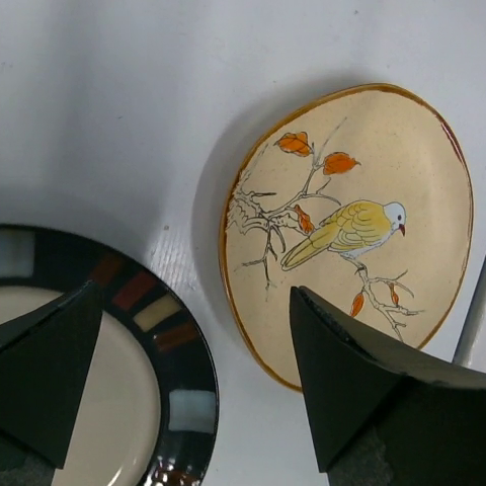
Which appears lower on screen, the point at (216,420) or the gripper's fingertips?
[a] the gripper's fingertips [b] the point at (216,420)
[b]
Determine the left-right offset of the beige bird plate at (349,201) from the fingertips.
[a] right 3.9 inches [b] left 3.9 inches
[a]
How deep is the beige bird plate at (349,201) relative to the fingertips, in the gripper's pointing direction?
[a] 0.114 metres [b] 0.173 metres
[a]
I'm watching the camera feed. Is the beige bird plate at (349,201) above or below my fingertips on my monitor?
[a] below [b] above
[b]
